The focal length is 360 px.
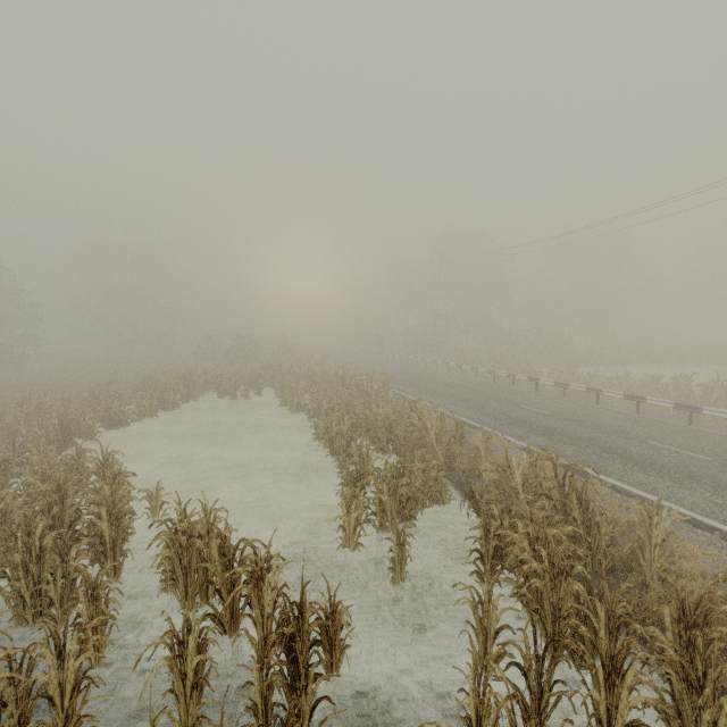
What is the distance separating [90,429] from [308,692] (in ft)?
53.9

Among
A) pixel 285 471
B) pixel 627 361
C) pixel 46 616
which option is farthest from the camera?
pixel 627 361

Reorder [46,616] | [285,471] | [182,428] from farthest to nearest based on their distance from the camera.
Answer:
[182,428], [285,471], [46,616]

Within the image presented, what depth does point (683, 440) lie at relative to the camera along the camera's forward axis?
12.3 metres

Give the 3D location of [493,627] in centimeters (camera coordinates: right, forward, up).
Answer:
(177, 493, -358)

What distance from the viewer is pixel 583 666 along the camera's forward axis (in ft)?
16.4

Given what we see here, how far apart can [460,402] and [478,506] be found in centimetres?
1128

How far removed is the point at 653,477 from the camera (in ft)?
31.8

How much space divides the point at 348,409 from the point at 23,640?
11.0m

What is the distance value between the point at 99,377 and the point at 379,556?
34540 mm

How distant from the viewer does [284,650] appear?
454 cm

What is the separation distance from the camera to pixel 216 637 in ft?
19.2

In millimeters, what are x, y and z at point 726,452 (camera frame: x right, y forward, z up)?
(11108, 11125, -2729)

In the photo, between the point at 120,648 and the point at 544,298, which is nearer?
the point at 120,648

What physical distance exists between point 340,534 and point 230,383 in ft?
61.9

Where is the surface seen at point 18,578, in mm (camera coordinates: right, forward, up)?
(-5568, 5871, -3477)

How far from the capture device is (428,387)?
23.2m

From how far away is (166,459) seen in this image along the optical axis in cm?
1490

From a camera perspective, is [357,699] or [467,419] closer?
[357,699]

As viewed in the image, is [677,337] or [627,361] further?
[677,337]

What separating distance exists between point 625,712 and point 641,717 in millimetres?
1553

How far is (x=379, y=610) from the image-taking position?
638 centimetres

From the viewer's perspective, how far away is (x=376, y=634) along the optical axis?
586 centimetres
